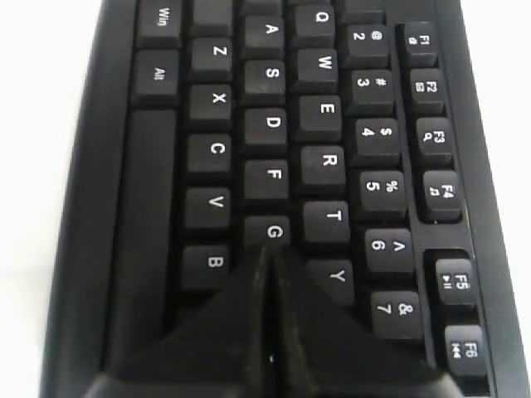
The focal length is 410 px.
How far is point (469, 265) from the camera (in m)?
0.126
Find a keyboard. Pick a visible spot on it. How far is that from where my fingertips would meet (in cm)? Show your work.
Where the fingertips would meet: at (270, 297), depth ≈ 12.0 cm
Keyboard: at (310, 126), depth ≈ 14.0 cm
Forward = object depth - fingertip depth = 14.0 - 12.0 = 2.0 cm
Right of the fingertips ≈ 1.4 cm
Down from the fingertips ≈ -5.3 cm
Straight-line distance = sqrt(forward^2 + right^2 + down^2) = sqrt(2.0^2 + 1.4^2 + (-5.3)^2) = 5.8 cm
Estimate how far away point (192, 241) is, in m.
0.130
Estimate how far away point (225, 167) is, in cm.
13.6
